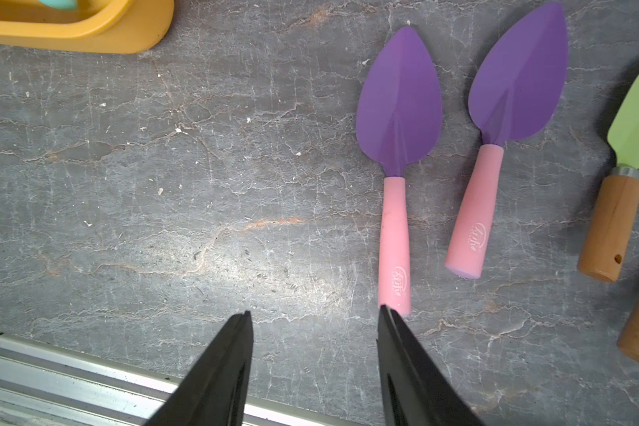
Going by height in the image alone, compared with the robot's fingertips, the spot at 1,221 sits higher.
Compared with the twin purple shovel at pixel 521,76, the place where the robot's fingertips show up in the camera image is lower.
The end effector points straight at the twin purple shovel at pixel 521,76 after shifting 17.4 centimeters to the right and 6.4 centimeters up.
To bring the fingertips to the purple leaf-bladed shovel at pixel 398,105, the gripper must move 7.3 centimeters to the right, 4.3 centimeters up and 16.7 centimeters forward.
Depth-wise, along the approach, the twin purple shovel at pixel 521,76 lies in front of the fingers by 17.5 centimeters.
